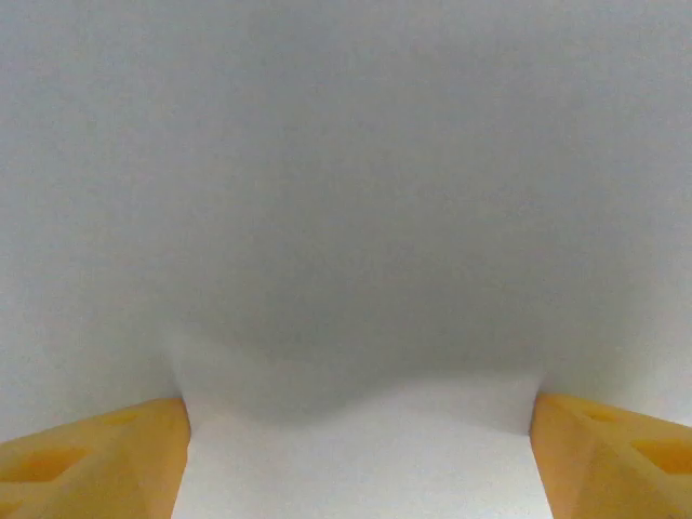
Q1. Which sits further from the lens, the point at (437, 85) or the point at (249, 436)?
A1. The point at (249, 436).

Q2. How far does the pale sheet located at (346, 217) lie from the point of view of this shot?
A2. ~7.4 centimetres.

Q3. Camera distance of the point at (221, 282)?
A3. ~7.9 centimetres.

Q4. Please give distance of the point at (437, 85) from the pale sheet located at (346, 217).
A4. ~2.6 centimetres.

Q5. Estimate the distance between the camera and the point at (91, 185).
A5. ~7.2 centimetres.

